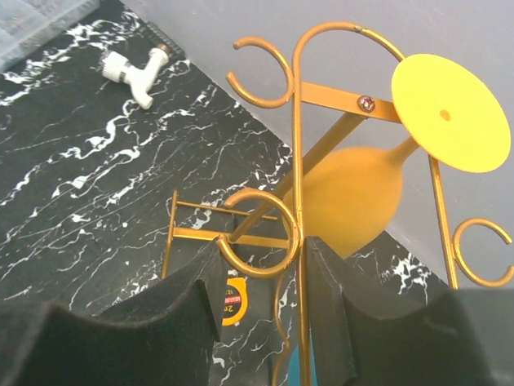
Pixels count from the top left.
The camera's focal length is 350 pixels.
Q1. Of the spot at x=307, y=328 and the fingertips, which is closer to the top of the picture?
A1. the fingertips

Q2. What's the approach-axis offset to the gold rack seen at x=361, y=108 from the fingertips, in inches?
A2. roughly 2.6 inches

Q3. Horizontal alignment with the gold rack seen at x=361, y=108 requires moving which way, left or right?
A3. right

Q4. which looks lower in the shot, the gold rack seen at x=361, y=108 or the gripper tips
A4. the gripper tips

